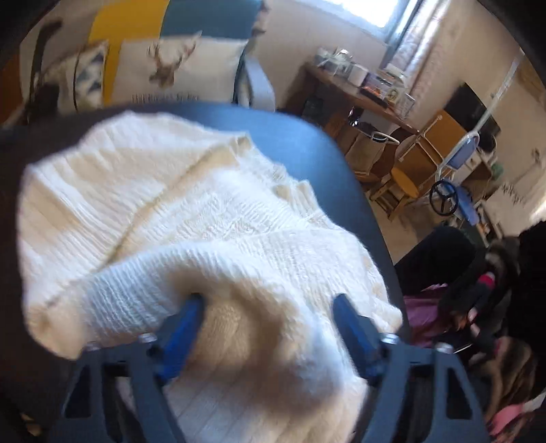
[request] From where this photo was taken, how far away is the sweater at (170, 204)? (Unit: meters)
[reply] About 0.203 metres
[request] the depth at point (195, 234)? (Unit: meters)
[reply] About 0.195 metres
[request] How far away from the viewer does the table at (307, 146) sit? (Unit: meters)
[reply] About 0.358 metres
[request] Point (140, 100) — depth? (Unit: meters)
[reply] About 0.556 metres
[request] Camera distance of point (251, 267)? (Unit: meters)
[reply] About 0.109 metres
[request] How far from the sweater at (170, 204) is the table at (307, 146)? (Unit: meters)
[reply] About 0.267 metres
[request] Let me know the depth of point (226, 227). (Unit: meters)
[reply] About 0.208 metres
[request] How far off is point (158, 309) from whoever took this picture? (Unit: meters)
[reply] About 0.098 metres
